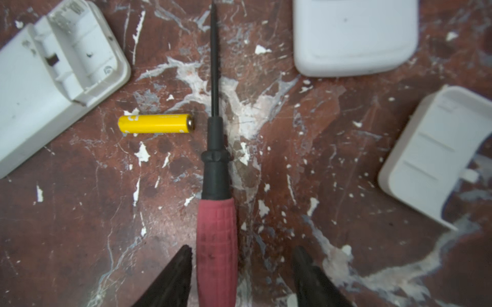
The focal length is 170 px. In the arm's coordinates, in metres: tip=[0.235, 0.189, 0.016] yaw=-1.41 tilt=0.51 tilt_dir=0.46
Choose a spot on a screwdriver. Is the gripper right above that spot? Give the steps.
Screwdriver: pixel (216, 223)
Going straight down, the gripper lands at: (237, 253)
Gap right in the image ≈ -0.009 m
Gap up in the image ≈ 0.019 m
Image right, in the arm's axes = (cos(yaw), sin(yaw)) = (cos(-1.41), sin(-1.41)) = (0.160, -0.987)
Image up, in the arm's axes = (-sin(yaw), cos(yaw)) = (0.987, 0.160)
Move = gap right × image right + gap up × image up = -0.009 × (0.160, -0.987) + 0.019 × (0.987, 0.160) = (0.017, 0.012) m
Goal = tip + move = (0.235, 0.189) + (0.017, 0.012) = (0.252, 0.201) m
Length of the move = √(0.017² + 0.012²) = 0.021 m
Lined up (within 0.02 m)? 0.021 ≥ 0.02, so no
